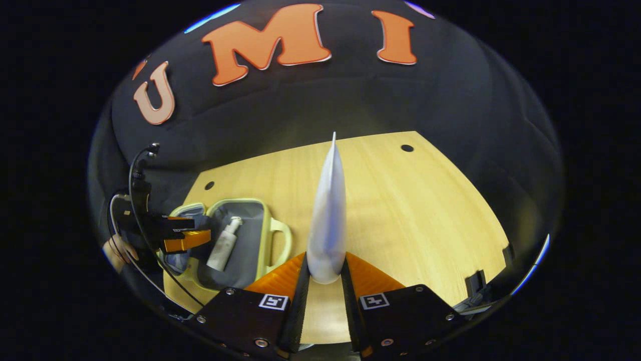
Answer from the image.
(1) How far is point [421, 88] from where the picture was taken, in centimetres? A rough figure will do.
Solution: 43 centimetres
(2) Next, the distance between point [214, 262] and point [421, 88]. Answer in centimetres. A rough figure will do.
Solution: 94 centimetres
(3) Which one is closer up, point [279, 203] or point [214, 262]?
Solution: Point [214, 262]
